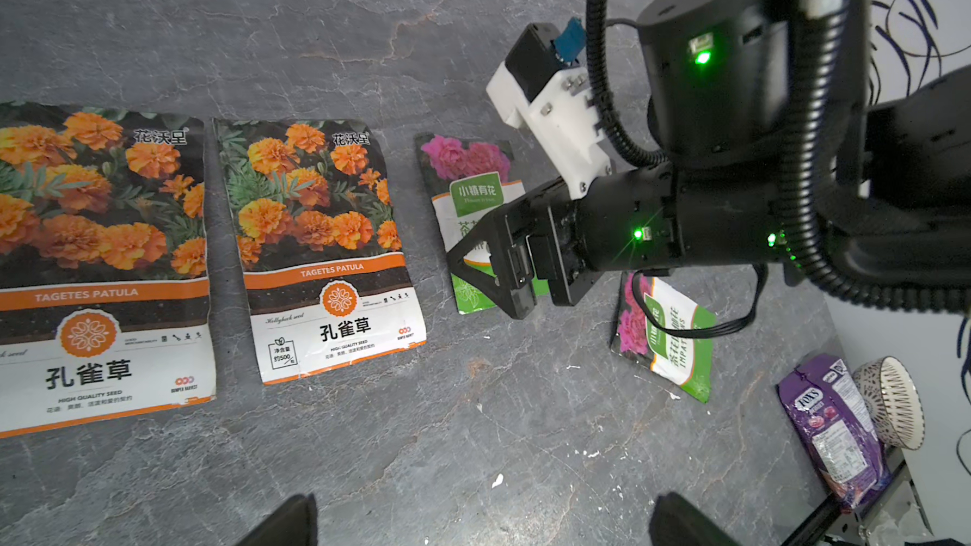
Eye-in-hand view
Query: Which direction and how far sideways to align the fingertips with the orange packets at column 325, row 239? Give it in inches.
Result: 4 inches to the left.
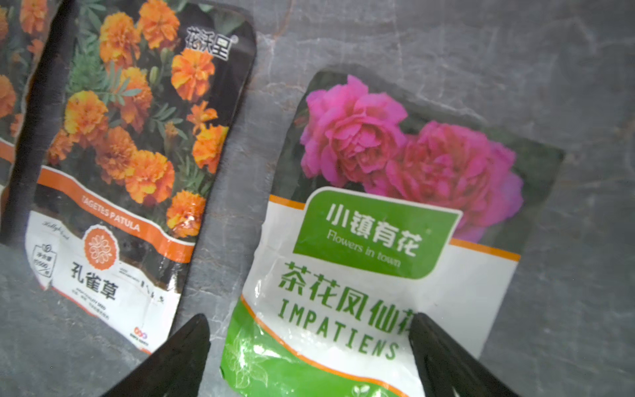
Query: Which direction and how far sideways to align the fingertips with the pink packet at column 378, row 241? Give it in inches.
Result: 1 inch to the right.
